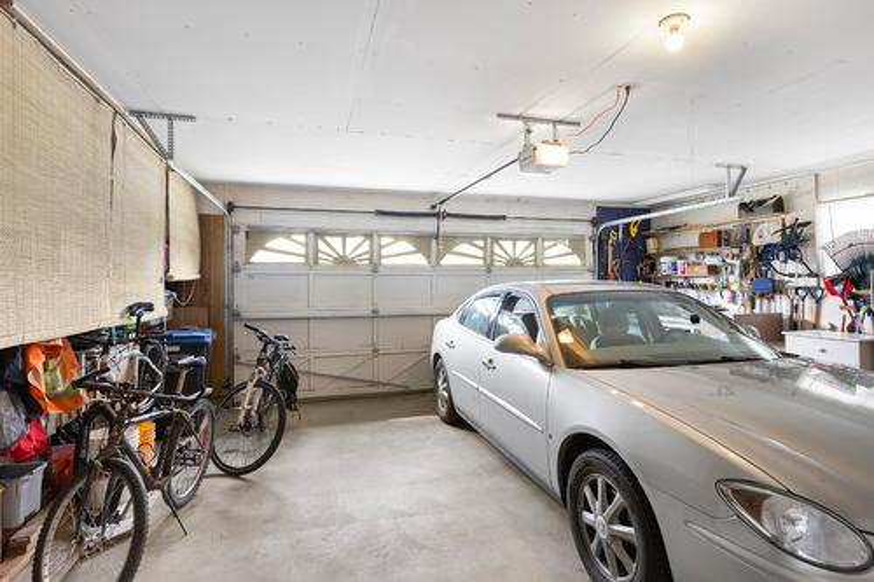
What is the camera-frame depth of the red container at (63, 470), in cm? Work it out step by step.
Opposite edges: (59, 444), (59, 490)
Real span across the line of sight ≈ 22.7 cm
Apparent span = 490 - 444 = 46 px
Focal length ≈ 450 px
Depth = focal length × real span / apparent span = 450 × 22.7 / 46 = 222.1 cm
